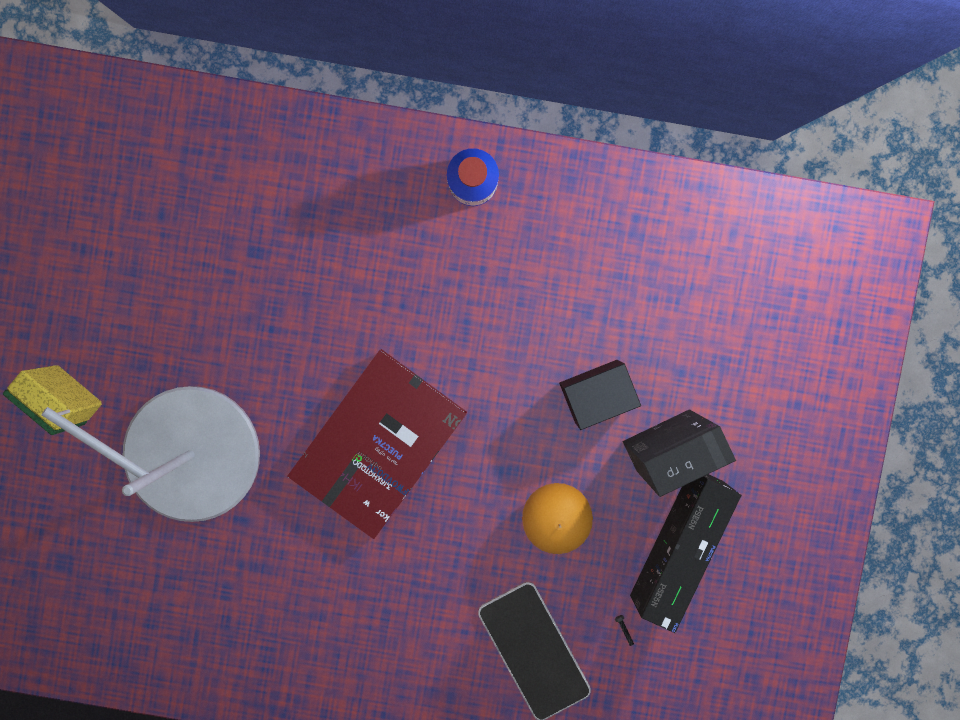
**Question:** What is the Euclidean distance between the spot at pixel (279,53) and the spot at pixel (117,697)? Measure in centimeters. Format: JSON
**Answer:** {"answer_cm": 130}

**Question:** What is the Euclidean distance between the box at (678,451) and the phone at (534,651)? Measure in centimeters. Format: JSON
**Answer:** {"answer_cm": 33}

**Question:** What is the Euclidean distance between the spot at pixel (348,475) and the spot at pixel (499,627)? Measure in centimeters. Format: JSON
**Answer:** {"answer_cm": 25}

